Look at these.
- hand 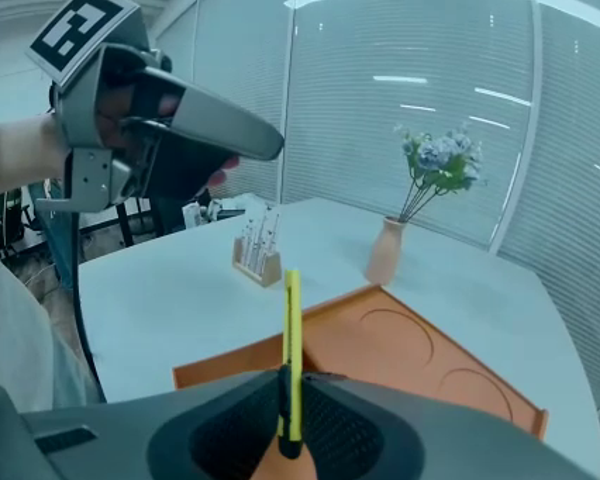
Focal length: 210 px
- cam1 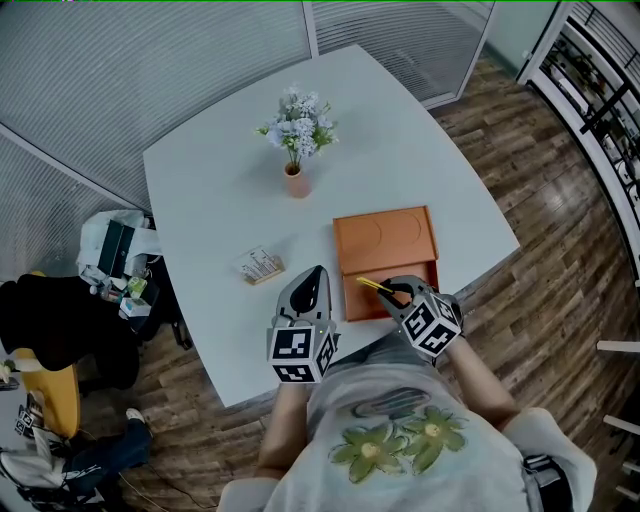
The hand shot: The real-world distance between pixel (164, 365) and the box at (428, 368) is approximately 298 mm.
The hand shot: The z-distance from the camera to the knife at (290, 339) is 111 mm.
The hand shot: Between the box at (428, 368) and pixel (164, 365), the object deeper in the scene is pixel (164, 365).
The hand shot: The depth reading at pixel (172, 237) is 544 mm.
